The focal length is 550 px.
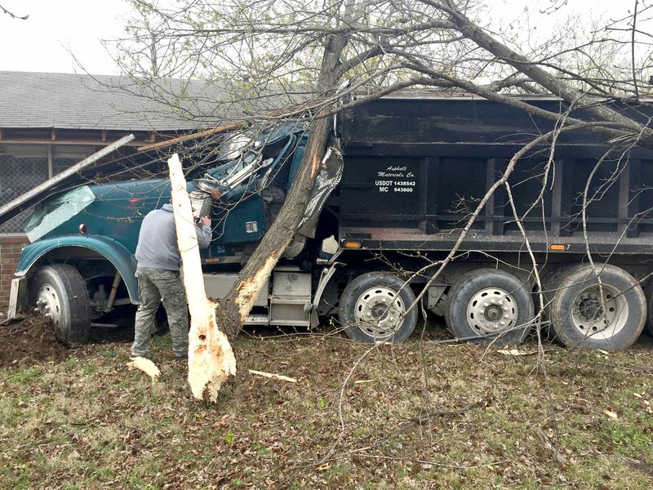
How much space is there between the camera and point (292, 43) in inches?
258

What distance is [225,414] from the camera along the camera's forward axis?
4590 mm

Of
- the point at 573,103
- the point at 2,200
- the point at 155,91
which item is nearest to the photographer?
the point at 573,103

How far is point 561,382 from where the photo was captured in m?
5.36

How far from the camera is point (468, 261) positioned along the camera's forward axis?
684 cm

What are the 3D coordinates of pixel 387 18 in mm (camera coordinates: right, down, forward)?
(725, -2702, 6570)

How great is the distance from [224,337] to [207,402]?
642mm

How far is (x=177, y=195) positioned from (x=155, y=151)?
9.28ft

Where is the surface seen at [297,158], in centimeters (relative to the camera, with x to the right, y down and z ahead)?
(-38, -113, 714)

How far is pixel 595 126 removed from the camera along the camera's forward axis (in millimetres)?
5090

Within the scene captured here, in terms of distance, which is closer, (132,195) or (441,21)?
(441,21)

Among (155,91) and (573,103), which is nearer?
(573,103)

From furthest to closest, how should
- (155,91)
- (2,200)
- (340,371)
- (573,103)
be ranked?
(2,200), (155,91), (340,371), (573,103)

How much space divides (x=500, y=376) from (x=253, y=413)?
251 centimetres

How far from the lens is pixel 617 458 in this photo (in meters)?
3.98

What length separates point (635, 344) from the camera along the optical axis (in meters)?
7.11

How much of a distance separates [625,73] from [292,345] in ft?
15.6

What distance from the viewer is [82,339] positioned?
21.0 feet

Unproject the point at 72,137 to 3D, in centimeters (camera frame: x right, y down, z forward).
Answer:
(-416, -176, 902)

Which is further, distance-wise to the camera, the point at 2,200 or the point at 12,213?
the point at 2,200

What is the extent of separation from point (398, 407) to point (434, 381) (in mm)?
715

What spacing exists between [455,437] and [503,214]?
3.23 meters

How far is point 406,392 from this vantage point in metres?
5.02
